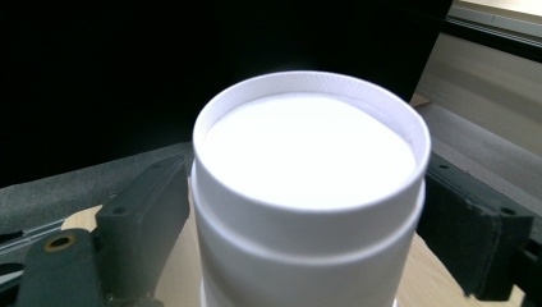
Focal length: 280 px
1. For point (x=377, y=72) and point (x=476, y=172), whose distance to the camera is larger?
Point (x=476, y=172) is the more distant one.
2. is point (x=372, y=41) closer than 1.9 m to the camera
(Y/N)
Y.
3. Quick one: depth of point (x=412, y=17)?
Around 1.05 m.
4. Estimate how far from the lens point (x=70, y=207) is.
1.35 m or so.
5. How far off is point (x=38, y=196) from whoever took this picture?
1.42 m, roughly.
